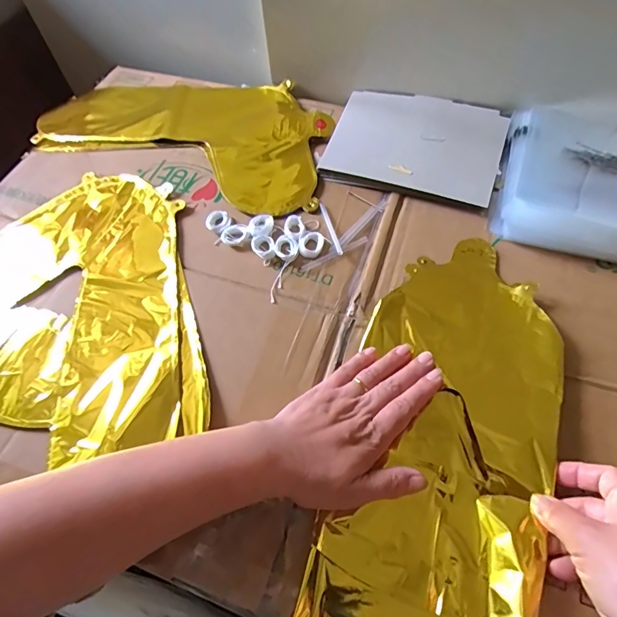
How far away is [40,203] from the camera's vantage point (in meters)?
0.531

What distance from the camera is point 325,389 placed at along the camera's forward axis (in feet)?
1.179

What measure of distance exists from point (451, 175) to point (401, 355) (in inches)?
9.62

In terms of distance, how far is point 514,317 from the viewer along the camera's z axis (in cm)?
39.9

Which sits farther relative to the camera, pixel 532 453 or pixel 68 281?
pixel 68 281

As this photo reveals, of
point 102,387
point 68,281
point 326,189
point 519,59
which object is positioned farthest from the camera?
point 519,59

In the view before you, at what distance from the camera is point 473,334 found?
39.8 centimetres

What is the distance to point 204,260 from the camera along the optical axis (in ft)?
1.520

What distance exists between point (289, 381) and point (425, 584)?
181 mm

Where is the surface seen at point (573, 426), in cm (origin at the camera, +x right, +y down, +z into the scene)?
(21.2, 9.4, 34.5)

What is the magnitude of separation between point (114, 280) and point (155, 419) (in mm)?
163

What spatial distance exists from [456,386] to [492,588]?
147 millimetres

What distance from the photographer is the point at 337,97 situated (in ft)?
2.135

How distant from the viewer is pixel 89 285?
445 mm

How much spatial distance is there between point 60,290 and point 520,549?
1.543 feet

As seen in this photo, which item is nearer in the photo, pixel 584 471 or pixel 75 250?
pixel 584 471

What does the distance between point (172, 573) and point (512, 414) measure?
11.27 inches

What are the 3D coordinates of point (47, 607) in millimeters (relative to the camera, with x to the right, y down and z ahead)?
(-149, 171, 247)

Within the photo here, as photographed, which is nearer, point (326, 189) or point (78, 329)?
point (78, 329)

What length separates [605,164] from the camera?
19.30 inches

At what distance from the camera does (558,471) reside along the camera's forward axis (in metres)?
0.318

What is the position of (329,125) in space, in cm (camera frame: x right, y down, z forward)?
(2.7, -24.1, 56.7)

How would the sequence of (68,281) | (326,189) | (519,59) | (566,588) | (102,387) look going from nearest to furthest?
(566,588), (102,387), (68,281), (326,189), (519,59)
